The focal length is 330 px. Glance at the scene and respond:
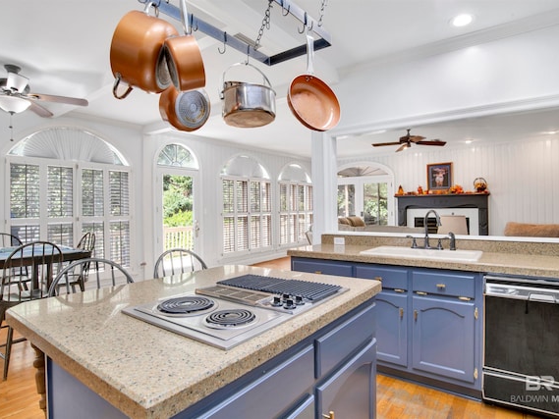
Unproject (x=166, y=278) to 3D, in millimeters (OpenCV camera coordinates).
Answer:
(-577, 351, 1666)

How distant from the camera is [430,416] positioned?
192 cm

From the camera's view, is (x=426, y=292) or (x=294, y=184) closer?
(x=426, y=292)

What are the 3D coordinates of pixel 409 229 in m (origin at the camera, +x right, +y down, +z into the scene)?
(1.52, 0.23, 3.85)

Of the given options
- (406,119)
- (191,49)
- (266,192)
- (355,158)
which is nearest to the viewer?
(191,49)

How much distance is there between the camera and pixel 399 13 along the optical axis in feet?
7.34

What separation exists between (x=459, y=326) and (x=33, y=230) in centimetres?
465

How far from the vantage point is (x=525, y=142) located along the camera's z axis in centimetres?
384

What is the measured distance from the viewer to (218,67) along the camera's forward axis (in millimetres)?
3087

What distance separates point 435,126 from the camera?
2.80 m

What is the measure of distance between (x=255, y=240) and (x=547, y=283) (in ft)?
18.6

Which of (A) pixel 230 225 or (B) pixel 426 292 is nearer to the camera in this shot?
(B) pixel 426 292

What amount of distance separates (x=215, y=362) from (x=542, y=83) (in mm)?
2751

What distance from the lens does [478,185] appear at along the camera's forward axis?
179 inches

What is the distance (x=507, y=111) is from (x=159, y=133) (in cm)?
463

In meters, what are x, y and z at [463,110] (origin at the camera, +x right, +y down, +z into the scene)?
(1.40, -0.76, 2.52)

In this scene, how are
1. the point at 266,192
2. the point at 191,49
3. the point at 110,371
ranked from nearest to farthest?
1. the point at 110,371
2. the point at 191,49
3. the point at 266,192

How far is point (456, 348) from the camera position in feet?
6.76

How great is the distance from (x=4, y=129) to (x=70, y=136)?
697mm

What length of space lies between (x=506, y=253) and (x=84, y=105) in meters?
3.80

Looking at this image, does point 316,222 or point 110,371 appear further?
point 316,222

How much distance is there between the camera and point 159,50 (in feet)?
3.35

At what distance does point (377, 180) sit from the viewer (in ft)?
19.5
